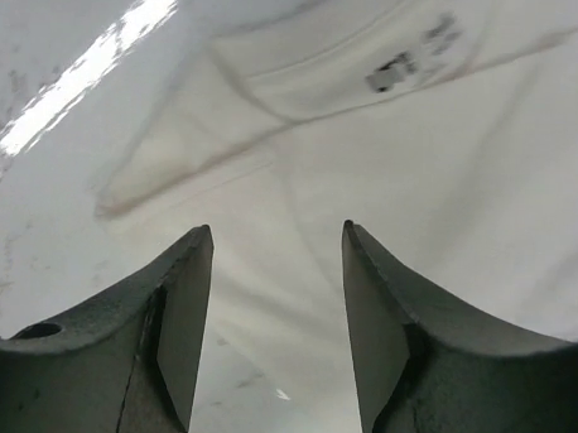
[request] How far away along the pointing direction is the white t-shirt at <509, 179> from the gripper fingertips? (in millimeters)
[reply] 81 mm
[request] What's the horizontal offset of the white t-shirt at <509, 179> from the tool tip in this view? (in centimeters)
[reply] right by 12.1 cm
